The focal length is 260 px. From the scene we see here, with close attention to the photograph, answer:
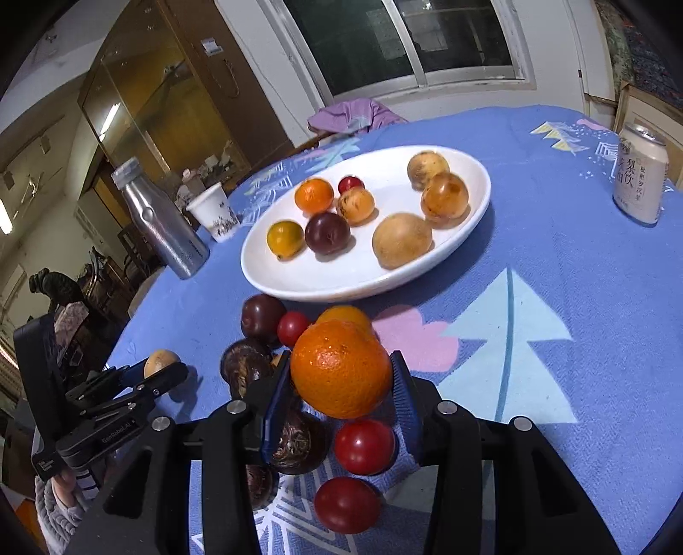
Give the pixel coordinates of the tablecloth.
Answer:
[576,278]

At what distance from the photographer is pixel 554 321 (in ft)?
0.406

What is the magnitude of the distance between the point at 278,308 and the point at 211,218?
10.87 inches

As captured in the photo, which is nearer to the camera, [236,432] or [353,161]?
[236,432]

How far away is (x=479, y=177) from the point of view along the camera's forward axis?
194 mm

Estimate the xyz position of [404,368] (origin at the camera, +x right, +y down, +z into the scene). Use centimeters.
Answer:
(2.5, 3.2, 10.3)

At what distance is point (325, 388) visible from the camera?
0.323ft

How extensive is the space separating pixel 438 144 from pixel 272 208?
272 millimetres

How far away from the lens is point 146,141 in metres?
1.127

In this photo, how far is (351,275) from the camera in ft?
0.691

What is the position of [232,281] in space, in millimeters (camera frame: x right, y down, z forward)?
(-136, -12, 302)

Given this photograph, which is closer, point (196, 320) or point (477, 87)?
point (196, 320)

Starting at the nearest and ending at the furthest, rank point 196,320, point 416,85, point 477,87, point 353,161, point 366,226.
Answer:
point 366,226 < point 196,320 < point 353,161 < point 477,87 < point 416,85

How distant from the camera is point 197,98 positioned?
875 millimetres

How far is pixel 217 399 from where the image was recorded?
0.186 meters

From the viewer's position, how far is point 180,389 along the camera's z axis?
209mm

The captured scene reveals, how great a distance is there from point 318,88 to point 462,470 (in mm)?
1628

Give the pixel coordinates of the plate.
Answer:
(455, 231)

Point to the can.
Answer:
(640, 175)

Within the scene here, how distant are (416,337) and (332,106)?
1157 mm
